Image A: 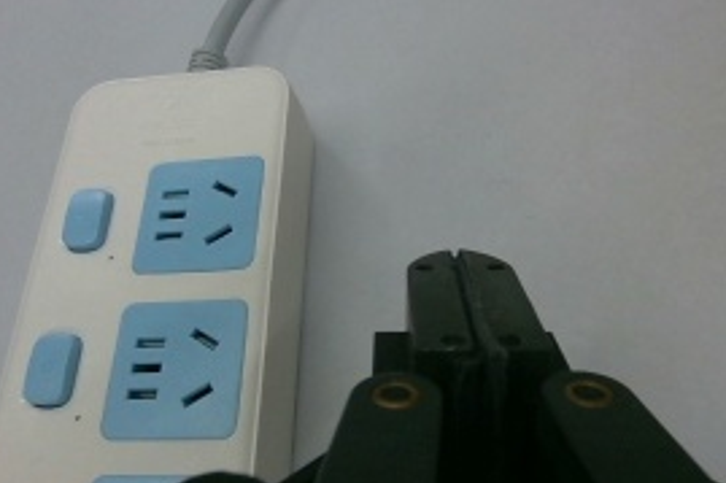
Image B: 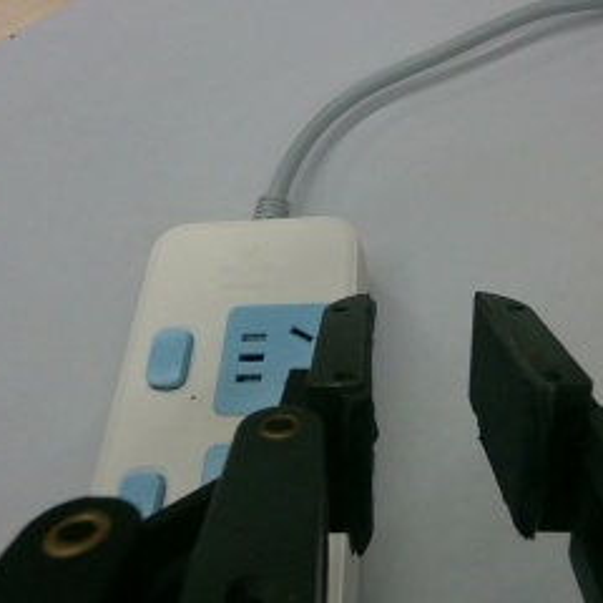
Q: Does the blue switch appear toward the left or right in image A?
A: Left.
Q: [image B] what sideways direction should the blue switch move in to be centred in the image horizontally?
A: Right.
